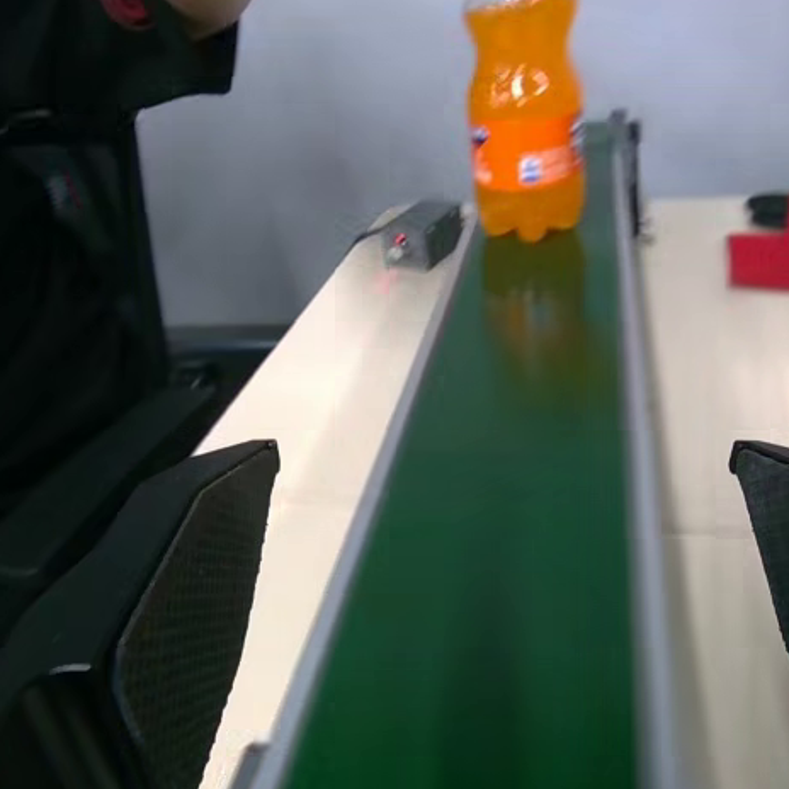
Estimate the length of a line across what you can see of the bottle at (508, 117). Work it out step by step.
Physical size ≈ 6.0 cm
Edge pixels: (470, 119), (578, 115)
Size in pixels = √((578 - 470)² + (119 - 115)²) = 108 px
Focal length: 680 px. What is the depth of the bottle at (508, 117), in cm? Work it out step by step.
Distance from the camera = focal length × physical size / size in pixels = 680 × 6.0 / 108 = 37.8 cm
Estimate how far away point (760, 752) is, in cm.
20.8
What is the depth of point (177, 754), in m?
0.07
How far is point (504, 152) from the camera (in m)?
0.37
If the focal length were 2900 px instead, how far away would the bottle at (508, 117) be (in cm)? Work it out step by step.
Distance from the camera = focal length × physical size / size in pixels = 2900 × 6.0 / 108 = 161.1 cm
